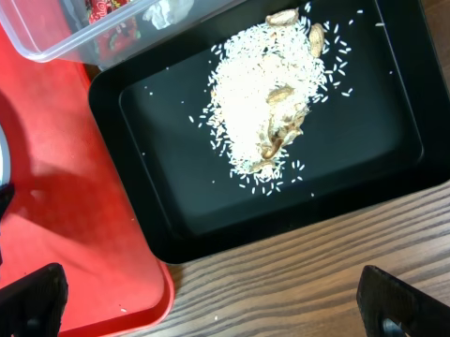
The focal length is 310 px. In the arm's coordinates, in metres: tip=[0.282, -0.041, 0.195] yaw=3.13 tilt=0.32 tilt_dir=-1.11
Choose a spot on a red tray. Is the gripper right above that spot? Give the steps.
Red tray: pixel (69, 226)
Spot straight below the gripper: (244, 174)
Error right in the image ≈ -0.191 m
Error up in the image ≈ -0.065 m
Image right, in the arm's axes = (cos(yaw), sin(yaw)) = (cos(3.13), sin(3.13)) = (-1.000, 0.012)
Image up, in the arm's axes = (-sin(yaw), cos(yaw)) = (-0.012, -1.000)
Move = error right × image right + error up × image up = -0.191 × (-1.000, 0.012) + (-0.065) × (-0.012, -1.000) = (0.192, 0.063) m
Target = tip + move = (0.282, -0.041) + (0.192, 0.063) = (0.474, 0.022) m
Distance to move = √(0.192² + 0.063²) = 0.202 m
Lined up (within 0.02 m)? 0.202 ≥ 0.02, so no
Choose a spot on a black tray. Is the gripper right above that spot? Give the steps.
Black tray: pixel (380, 146)
Spot straight below the gripper: (244, 174)
Error right in the image ≈ 0.121 m
Error up in the image ≈ 0.028 m
Image right, in the arm's axes = (cos(yaw), sin(yaw)) = (cos(3.13), sin(3.13)) = (-1.000, 0.012)
Image up, in the arm's axes = (-sin(yaw), cos(yaw)) = (-0.012, -1.000)
Move = error right × image right + error up × image up = 0.121 × (-1.000, 0.012) + 0.028 × (-0.012, -1.000) = (-0.121, -0.027) m
Target = tip + move = (0.282, -0.041) + (-0.121, -0.027) = (0.161, -0.068) m
Distance to move = √((-0.121)² + (-0.027)²) = 0.124 m
Lined up (within 0.02 m)? 0.124 ≥ 0.02, so no
